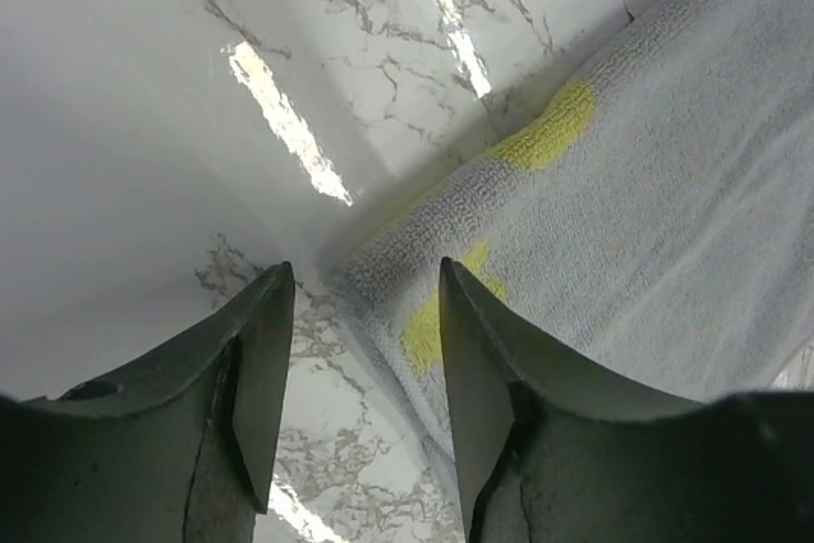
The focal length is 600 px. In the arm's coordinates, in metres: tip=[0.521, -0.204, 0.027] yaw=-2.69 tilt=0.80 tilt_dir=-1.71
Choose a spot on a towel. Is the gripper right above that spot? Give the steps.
Towel: pixel (650, 224)
Where the gripper would land: (356, 267)
Gap right in the picture ≈ 0.130 m
Gap up in the picture ≈ -0.010 m, after correcting for the viewing angle (in raw pixels, the point is above the landing spot)
Picture right, in the arm's axes = (cos(yaw), sin(yaw)) = (cos(-2.69), sin(-2.69)) = (-0.900, -0.436)
Picture up, in the arm's axes = (-sin(yaw), cos(yaw)) = (0.436, -0.900)
Move = gap right · picture right + gap up · picture up = 0.130 · (-0.900, -0.436) + (-0.010) · (0.436, -0.900) = (-0.121, -0.048) m
New position = tip + move = (0.521, -0.204) + (-0.121, -0.048) = (0.400, -0.252) m
Distance to move = √((-0.121)² + (-0.048)²) = 0.130 m
Lined up (within 0.02 m)? 0.130 ≥ 0.02, so no
